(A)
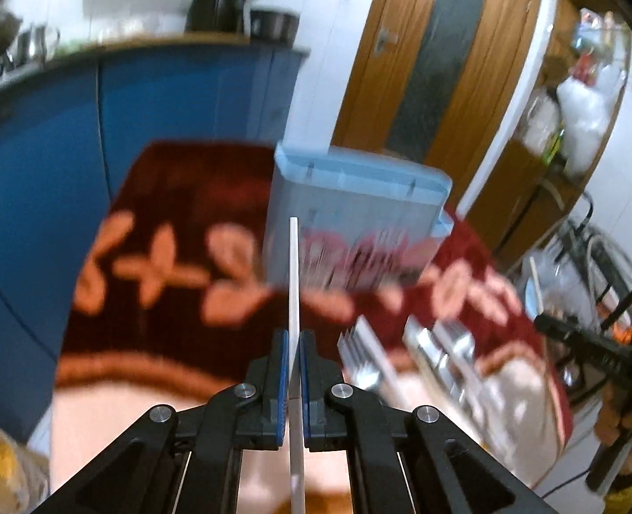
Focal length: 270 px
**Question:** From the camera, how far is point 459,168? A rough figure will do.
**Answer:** 138cm

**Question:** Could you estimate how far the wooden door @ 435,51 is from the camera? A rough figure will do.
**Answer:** 103cm

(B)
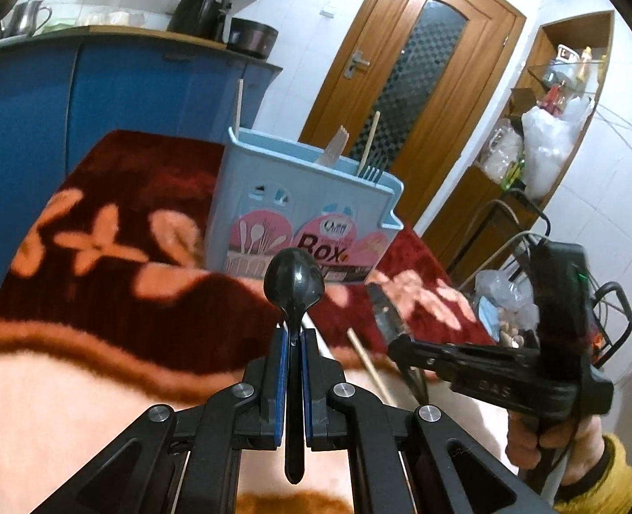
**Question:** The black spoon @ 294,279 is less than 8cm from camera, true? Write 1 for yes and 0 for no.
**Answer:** 0

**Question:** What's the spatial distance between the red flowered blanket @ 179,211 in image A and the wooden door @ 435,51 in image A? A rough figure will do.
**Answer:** 150cm

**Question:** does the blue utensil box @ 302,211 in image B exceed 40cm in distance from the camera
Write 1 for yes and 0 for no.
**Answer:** 0

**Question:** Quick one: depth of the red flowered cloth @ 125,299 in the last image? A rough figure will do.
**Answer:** 16cm

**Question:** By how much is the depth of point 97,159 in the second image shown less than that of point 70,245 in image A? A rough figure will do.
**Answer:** 18cm

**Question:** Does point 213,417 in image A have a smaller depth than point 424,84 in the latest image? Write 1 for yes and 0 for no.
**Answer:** 1

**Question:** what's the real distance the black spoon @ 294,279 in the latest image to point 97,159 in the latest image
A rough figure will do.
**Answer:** 35cm

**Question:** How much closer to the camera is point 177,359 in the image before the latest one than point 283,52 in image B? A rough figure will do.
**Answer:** 106cm

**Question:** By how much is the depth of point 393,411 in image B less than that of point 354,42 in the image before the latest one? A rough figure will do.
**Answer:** 106cm

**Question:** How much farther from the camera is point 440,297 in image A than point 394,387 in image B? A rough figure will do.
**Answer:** 9cm

